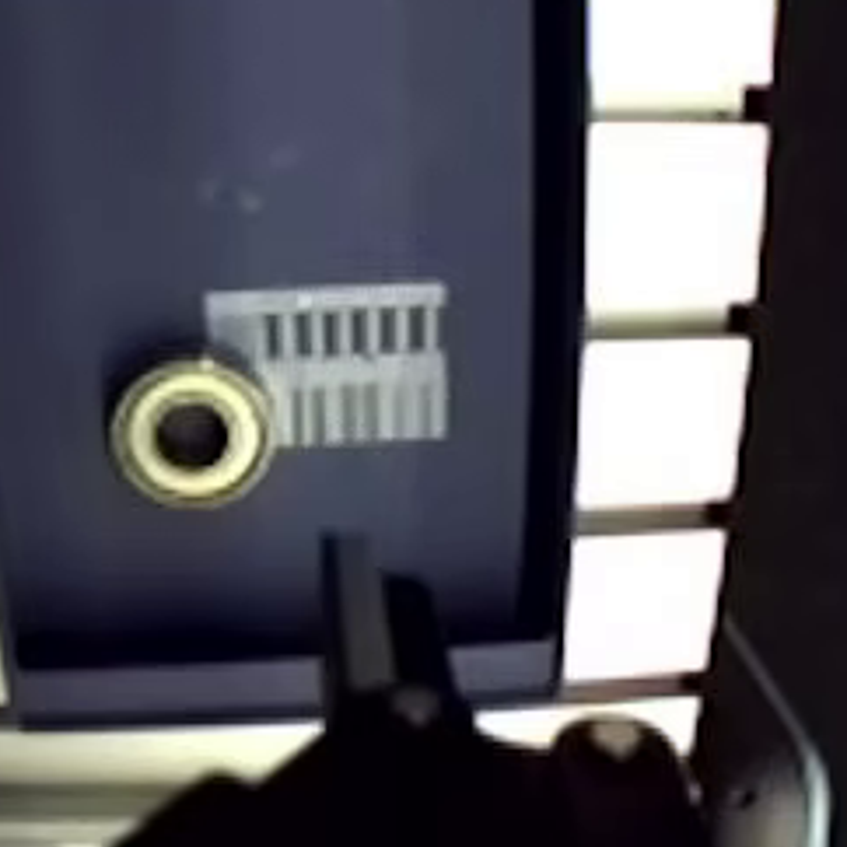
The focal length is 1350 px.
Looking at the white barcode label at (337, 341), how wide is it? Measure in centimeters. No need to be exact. Roughly 4cm.
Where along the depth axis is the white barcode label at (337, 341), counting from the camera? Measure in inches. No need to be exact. The depth is 11in.
